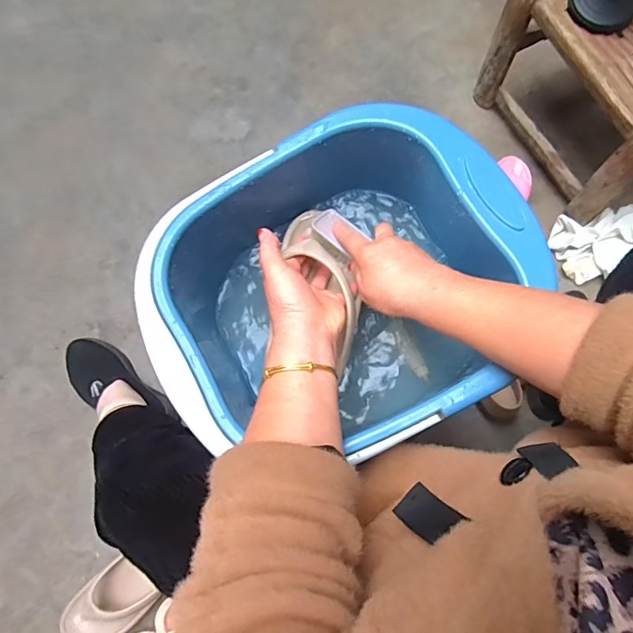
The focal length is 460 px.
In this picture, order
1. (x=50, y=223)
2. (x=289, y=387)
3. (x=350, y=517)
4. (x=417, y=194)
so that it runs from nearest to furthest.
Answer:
(x=350, y=517) < (x=289, y=387) < (x=417, y=194) < (x=50, y=223)

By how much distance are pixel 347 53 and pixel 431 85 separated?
20.7cm

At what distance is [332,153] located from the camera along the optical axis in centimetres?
51.2

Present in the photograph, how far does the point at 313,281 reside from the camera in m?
0.524

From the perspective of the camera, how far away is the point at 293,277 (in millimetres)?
418

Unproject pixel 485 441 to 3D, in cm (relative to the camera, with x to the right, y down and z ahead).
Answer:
(32.0, 23.4, 82.7)

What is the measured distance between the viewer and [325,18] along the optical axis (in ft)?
3.575

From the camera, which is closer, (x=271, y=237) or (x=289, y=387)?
(x=289, y=387)

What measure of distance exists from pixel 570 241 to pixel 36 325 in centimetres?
106.7

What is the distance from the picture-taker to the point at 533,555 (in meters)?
0.179

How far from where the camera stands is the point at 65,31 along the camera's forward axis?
3.888 feet

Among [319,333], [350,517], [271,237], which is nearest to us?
[350,517]

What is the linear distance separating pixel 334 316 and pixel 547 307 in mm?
182

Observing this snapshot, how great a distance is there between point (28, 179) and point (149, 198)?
10.96 inches

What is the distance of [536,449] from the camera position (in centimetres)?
32.3

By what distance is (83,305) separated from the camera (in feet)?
3.134

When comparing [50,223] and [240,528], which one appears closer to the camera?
[240,528]

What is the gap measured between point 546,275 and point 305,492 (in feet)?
0.964

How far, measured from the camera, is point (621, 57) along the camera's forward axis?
2.361 ft

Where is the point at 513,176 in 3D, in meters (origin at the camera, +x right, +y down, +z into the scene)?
(0.415, -0.293, 0.931)

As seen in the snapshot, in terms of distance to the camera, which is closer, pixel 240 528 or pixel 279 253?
pixel 240 528

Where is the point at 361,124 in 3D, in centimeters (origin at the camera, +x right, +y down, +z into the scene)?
(4.9, -19.6, 47.3)

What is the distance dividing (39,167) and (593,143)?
1246 millimetres
